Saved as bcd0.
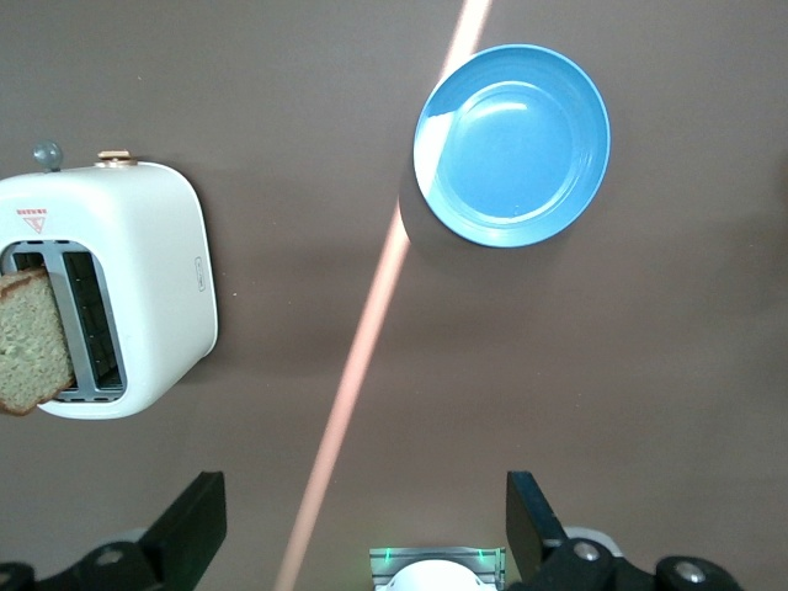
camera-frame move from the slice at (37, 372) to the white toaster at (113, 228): 7.0 cm to the right, 11.9 cm up and 1.0 cm back
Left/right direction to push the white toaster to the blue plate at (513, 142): right.
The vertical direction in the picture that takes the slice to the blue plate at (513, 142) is up.
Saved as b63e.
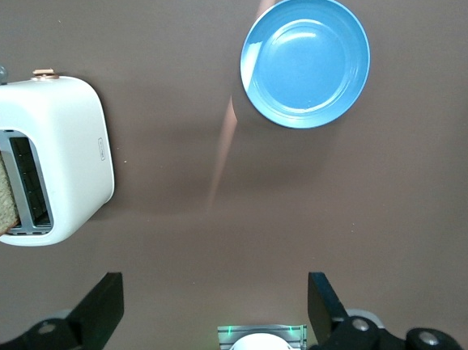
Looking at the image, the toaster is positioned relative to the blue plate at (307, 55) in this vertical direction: down.
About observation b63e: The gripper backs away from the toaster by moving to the right.
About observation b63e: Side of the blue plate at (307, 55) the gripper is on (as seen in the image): left
